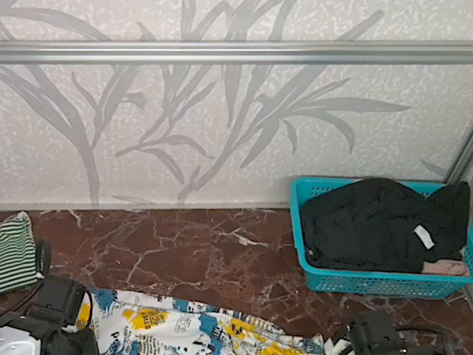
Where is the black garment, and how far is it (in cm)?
(381, 226), 106.6 cm
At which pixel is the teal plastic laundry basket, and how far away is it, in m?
(444, 279), 1.030 m
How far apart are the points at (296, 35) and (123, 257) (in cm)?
55.1
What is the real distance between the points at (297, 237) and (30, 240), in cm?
56.2
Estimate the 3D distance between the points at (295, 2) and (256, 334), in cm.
58.8
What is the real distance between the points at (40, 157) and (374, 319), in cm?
77.1
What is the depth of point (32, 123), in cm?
110.8
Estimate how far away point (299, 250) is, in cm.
103.0
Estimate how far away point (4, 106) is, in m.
1.07
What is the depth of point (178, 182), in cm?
123.3
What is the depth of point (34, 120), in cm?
110.5
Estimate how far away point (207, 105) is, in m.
1.08
